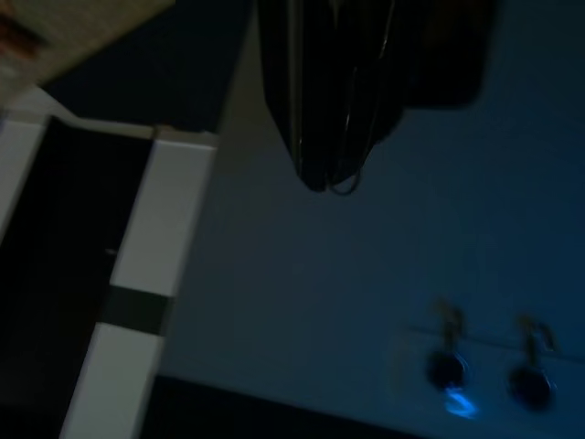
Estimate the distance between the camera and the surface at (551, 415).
roughly 18.0 cm
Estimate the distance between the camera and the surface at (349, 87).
roughly 7.2 cm
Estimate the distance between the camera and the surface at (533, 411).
roughly 18.1 cm
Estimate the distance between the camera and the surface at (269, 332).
roughly 20.4 cm
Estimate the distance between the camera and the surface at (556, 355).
roughly 18.5 cm
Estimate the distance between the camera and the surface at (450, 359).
roughly 19.0 cm
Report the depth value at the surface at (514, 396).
roughly 18.4 cm
